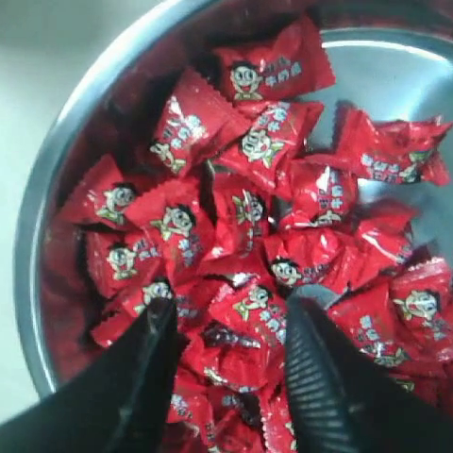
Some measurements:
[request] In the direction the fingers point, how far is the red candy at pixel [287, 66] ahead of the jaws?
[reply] 6 centimetres
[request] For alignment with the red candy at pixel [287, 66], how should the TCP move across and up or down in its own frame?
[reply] 2 centimetres to the right and 6 centimetres up
